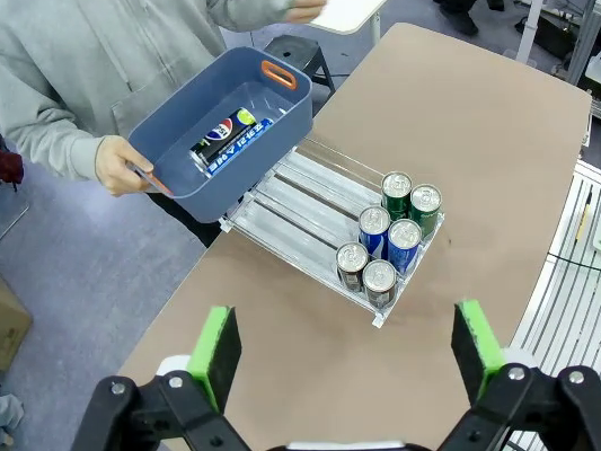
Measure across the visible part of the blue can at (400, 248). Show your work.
Real span: about 4.6 cm
Endpoints: (388, 248), (417, 248)
Span in pixels = 417 - 388 = 29 px
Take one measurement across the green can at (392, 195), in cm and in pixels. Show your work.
Real span: about 4.5 cm
Endpoints: (383, 194), (409, 198)
Span in pixels = sqrt((409 - 383)^2 + (198 - 194)^2) = 26 px
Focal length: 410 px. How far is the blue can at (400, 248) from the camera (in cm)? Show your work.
Distance from the camera = focal length * real span / span in pixels = 410 * 4.6 / 29 = 65.0 cm
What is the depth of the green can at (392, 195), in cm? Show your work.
Distance from the camera = focal length * real span / span in pixels = 410 * 4.5 / 26 = 71.0 cm
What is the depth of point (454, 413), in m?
0.594
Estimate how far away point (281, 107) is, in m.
0.733
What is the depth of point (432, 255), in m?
0.748
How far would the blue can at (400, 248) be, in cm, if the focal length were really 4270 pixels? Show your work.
Distance from the camera = focal length * real span / span in pixels = 4270 * 4.6 / 29 = 677.3 cm
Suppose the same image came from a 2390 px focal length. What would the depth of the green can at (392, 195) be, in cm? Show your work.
Distance from the camera = focal length * real span / span in pixels = 2390 * 4.5 / 26 = 413.7 cm
